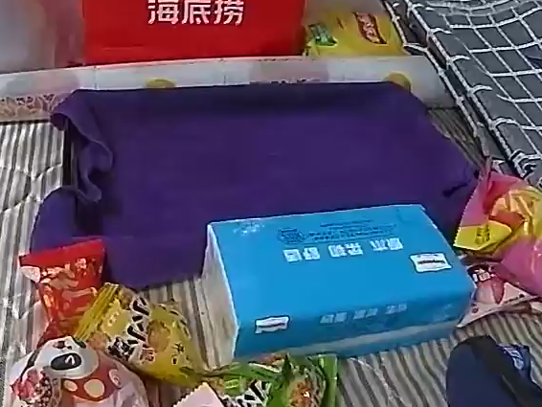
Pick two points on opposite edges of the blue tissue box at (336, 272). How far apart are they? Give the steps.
Actual span ≈ 9.0 cm
Edges: (331, 213), (343, 353)
Apparent span = √((343 − 331)² + (353 − 213)²) = 141 px
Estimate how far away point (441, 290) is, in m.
0.329
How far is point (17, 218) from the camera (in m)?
0.449
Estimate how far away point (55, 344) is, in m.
0.280
